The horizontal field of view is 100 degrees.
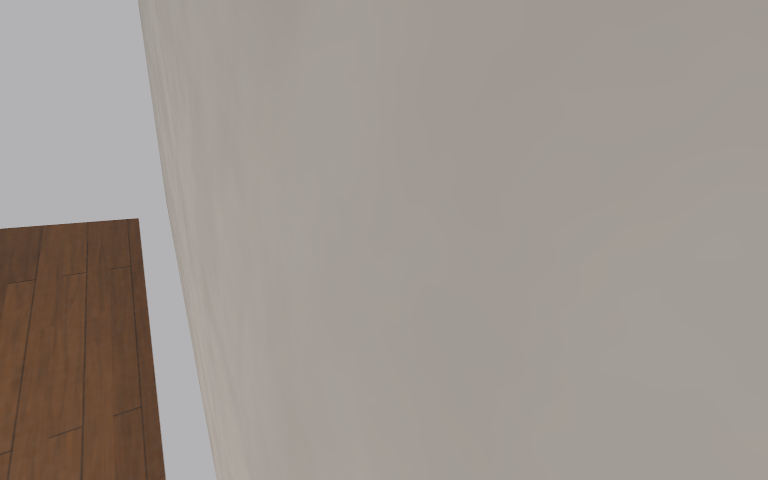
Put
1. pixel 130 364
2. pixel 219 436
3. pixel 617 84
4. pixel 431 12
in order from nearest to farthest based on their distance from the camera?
pixel 617 84
pixel 431 12
pixel 219 436
pixel 130 364

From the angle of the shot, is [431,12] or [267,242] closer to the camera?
[431,12]

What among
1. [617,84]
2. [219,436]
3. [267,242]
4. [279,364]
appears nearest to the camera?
[617,84]

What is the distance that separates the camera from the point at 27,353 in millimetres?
2045

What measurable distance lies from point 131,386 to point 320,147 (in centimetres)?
270.6

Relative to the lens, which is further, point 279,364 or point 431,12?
point 279,364

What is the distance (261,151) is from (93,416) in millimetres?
2609

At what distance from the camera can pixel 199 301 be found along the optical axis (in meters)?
1.038

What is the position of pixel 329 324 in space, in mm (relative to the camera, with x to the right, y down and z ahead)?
(-29, 45, 173)

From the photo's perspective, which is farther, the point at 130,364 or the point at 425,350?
the point at 130,364

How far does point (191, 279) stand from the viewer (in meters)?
1.260

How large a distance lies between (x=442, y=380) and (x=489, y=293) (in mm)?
38

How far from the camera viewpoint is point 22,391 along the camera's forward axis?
1.907m

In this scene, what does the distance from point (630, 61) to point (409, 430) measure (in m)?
0.127

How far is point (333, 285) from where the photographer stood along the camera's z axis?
162 millimetres

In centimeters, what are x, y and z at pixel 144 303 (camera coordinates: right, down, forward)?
(-185.3, 49.1, 250.2)

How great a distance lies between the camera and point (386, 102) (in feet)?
0.352

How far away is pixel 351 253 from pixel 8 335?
3.147m

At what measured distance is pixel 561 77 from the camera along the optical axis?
62 mm

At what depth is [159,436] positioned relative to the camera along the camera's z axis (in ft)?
6.422

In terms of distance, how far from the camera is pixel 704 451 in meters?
0.052

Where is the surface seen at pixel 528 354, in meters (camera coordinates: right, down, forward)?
(0.034, 0.027, 0.076)

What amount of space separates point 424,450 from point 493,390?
0.049 metres
